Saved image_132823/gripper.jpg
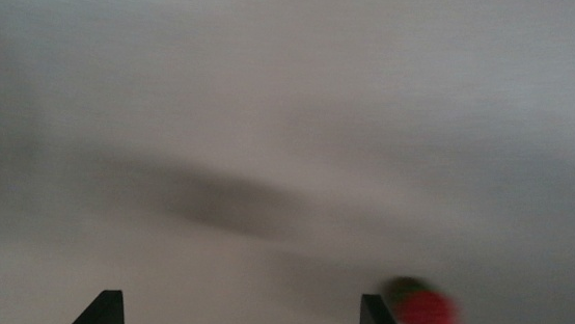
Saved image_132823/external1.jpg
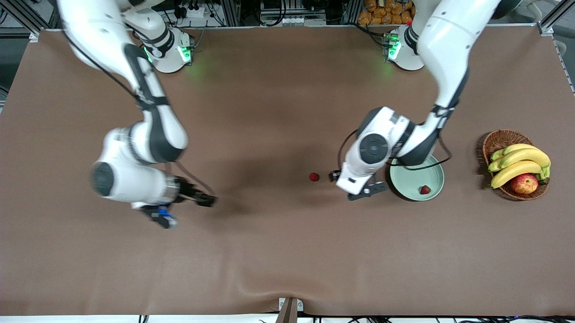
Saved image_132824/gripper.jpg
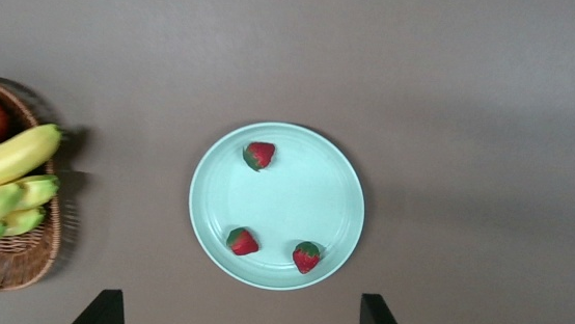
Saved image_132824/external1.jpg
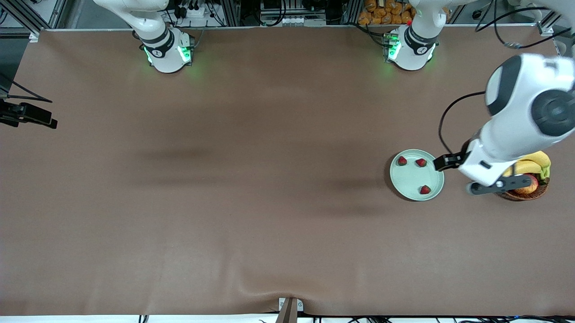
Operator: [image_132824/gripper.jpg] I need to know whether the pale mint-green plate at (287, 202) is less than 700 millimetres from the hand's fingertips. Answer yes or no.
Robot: yes
